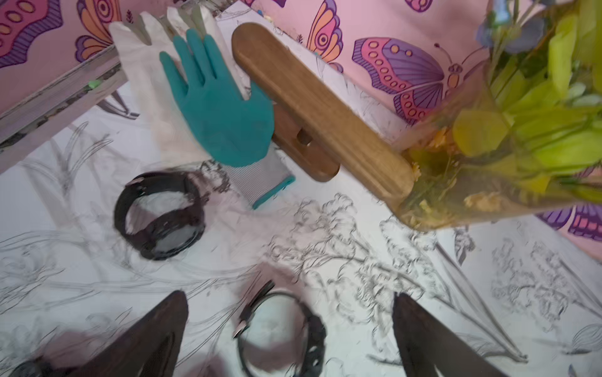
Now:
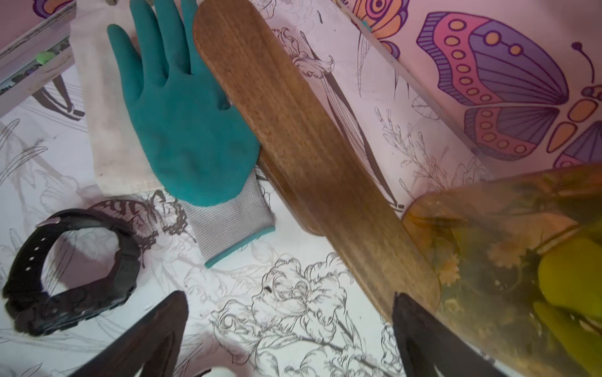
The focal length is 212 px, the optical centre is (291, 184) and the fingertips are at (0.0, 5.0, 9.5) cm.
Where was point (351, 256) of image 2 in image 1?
[357, 159]
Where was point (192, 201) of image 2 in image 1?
[233, 163]
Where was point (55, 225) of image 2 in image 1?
[138, 185]
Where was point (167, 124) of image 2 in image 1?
[208, 111]
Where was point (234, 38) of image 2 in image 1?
[259, 45]
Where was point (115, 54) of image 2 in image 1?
[164, 69]
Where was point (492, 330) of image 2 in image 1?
[446, 193]
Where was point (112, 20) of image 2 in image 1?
[159, 50]
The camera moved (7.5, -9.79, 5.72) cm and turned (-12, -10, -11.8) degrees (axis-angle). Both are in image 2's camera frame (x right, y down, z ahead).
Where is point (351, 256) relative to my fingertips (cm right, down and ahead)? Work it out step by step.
In image 1: (357, 159)
Lens distortion: small
With the camera's turn undone = (357, 159) rotated by (12, 10, 11.8) degrees = (413, 129)
Shift in y = 129 - 256 = -127 px
Pixels from centre = 129 - 184 = -55 px
Depth = (focal length * move down - pixels from centre * move ahead) / shift = (212 * (-9.79) - (-55) * 5.72) / (-127) = (-2075.48 - (-314.6)) / (-127) = -1760.88 / (-127) = 13.9 cm
Right of the camera ≈ 4.0 cm
Down from the camera ≈ 4.4 cm
From the fingertips = (right, down, depth) - fingertips = (4.0, 4.4, 13.9) - (0.0, 5.0, 9.5) = (4.0, -0.6, 4.4) cm
Would closing now pinch that exact spot? no
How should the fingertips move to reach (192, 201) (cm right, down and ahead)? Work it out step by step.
In image 1: (233, 163)
Lens distortion: small
With the camera's turn undone = (233, 163) rotated by (12, 10, 11.8) degrees = (280, 110)
Shift in y = 110 - 201 = -91 px
Pixels from centre = 110 - 184 = -74 px
Depth = (focal length * move down - pixels from centre * move ahead) / shift = (212 * (-9.79) - (-74) * 5.72) / (-91) = (-2075.48 - (-423.28)) / (-91) = -1652.2 / (-91) = 18.2 cm
Right of the camera ≈ -8.5 cm
Down from the camera ≈ 1.3 cm
From the fingertips = (right, down, depth) - fingertips = (-8.5, 1.3, 18.2) - (0.0, 5.0, 9.5) = (-8.5, -3.7, 8.7) cm
Would closing now pinch that exact spot? no
